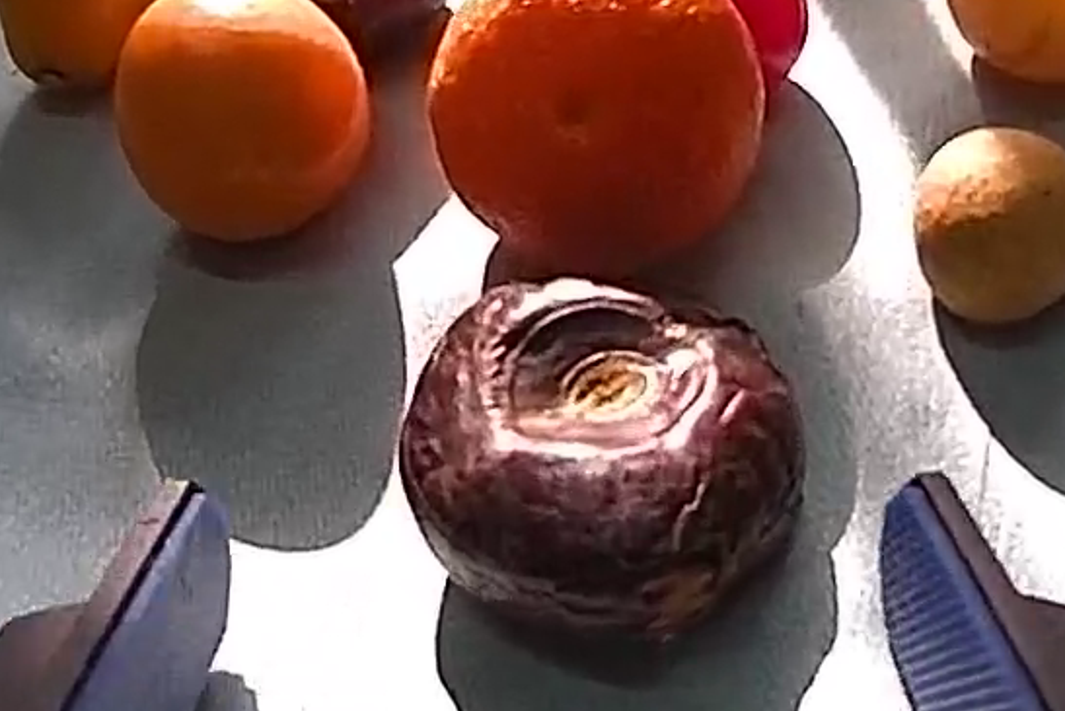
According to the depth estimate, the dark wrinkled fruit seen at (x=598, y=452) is 0.119 m from the camera.
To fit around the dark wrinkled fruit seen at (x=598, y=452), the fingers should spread 0.044 m.
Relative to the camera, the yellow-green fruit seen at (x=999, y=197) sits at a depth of 0.145 m.
